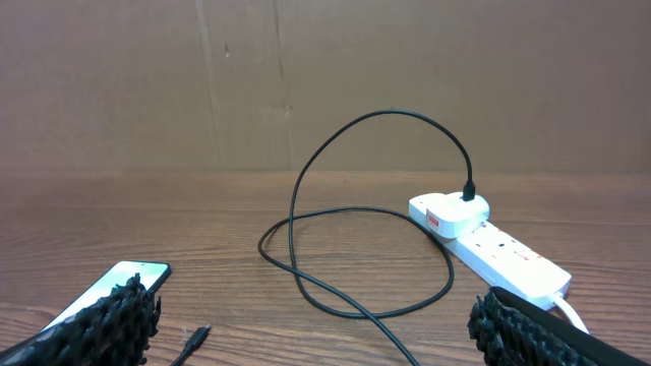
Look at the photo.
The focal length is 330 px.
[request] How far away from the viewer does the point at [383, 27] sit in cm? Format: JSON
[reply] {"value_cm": 52.5}
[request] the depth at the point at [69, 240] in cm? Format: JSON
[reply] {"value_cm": 47.5}
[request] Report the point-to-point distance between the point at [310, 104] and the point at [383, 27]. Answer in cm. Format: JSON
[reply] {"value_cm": 17.4}
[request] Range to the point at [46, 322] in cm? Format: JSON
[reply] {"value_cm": 33.7}
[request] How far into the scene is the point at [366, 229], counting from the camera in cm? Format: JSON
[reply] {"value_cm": 44.8}
